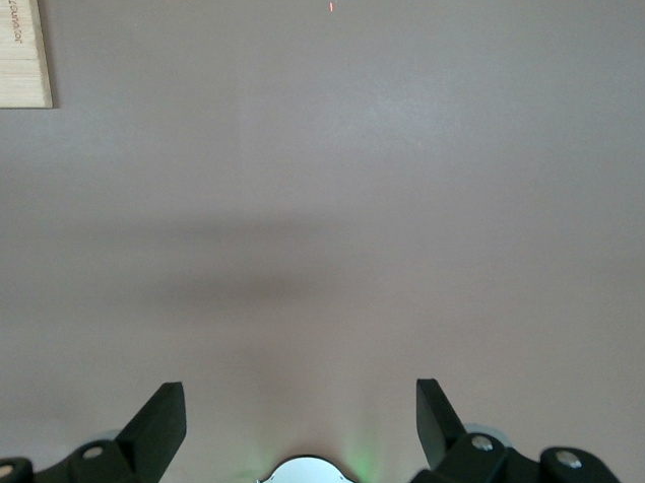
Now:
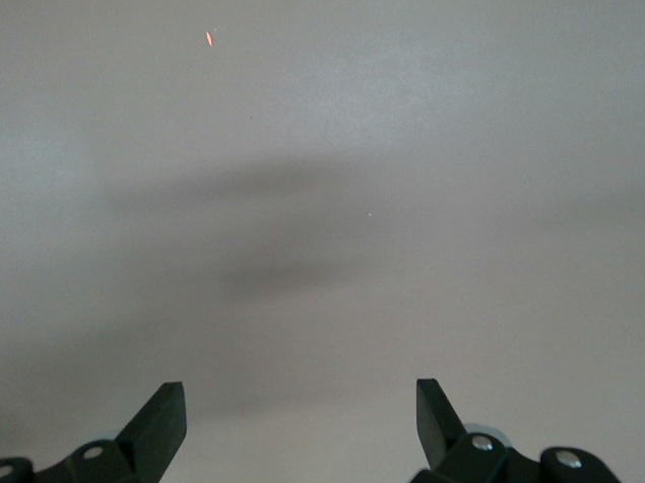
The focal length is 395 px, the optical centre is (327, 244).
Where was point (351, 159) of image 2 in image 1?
[416, 102]
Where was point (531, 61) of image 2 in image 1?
[546, 52]
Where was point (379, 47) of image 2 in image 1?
[447, 28]
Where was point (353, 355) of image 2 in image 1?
[394, 249]
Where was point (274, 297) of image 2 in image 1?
[345, 195]
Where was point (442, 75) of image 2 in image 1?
[485, 53]
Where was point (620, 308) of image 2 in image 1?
[590, 241]
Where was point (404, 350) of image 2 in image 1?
[431, 250]
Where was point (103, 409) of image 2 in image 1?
[201, 266]
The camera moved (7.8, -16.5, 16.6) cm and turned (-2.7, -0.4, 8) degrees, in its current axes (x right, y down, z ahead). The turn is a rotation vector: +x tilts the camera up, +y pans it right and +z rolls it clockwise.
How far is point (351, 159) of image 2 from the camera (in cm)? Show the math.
Match in image 1: (416, 102)
Lens distortion: small
Corrected for the turn = (416, 102) rotated by (2.7, 0.4, -8) degrees = (398, 69)
Parallax in y = 69 - 159 = -90 px
Pixels from centre = 69 - 244 = -175 px
Depth = (focal length * move down - pixels from centre * move ahead) / parallax = (395 * (-16.5) - (-175) * 16.6) / (-90) = (-6517.5 - (-2905)) / (-90) = -3612.5 / (-90) = 40.1 cm
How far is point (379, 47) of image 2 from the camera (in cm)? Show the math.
Match in image 1: (447, 28)
Lens distortion: small
Corrected for the turn = (447, 28) rotated by (2.7, 0.4, -8) degrees = (420, -13)
Parallax in y = -13 - 47 = -60 px
Pixels from centre = -13 - 244 = -257 px
Depth = (focal length * move down - pixels from centre * move ahead) / parallax = (395 * (-16.5) - (-257) * 16.6) / (-60) = (-6517.5 - (-4266.2)) / (-60) = -2251.3 / (-60) = 37.5 cm
